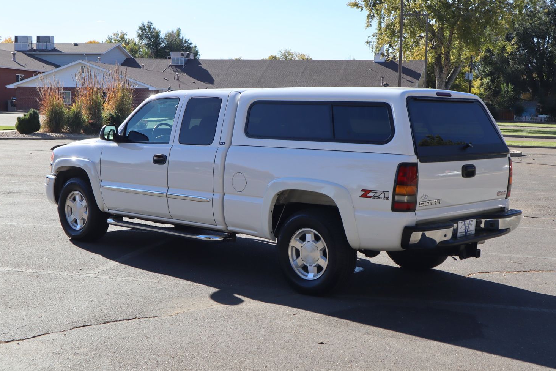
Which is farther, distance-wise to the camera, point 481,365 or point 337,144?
point 337,144

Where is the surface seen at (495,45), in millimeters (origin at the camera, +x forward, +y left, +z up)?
(48368, -17691, 11392)

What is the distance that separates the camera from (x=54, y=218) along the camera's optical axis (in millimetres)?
9671

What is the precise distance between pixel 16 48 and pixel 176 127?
7305cm

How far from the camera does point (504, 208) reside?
20.5ft

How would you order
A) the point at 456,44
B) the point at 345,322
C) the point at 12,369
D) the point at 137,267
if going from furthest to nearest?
1. the point at 456,44
2. the point at 137,267
3. the point at 345,322
4. the point at 12,369

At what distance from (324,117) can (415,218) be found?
1.35 m

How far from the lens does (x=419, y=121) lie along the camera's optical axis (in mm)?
5549

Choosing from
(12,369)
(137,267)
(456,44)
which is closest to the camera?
(12,369)

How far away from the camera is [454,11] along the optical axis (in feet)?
142

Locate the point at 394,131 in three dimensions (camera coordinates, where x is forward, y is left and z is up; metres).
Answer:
(5.37, -1.05, 0.48)

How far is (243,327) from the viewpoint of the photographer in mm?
4993

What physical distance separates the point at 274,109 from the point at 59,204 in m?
3.69

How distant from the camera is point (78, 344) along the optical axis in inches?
181

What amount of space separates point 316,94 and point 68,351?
3.27 meters

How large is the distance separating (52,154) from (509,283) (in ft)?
19.9

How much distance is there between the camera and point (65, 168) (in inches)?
318

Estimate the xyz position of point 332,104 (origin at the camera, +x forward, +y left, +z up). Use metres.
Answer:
(5.85, -0.54, 0.80)

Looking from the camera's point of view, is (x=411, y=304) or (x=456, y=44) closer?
(x=411, y=304)

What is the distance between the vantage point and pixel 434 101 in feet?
19.1

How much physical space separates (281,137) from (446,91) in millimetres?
1717

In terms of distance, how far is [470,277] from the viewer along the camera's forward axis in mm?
6706
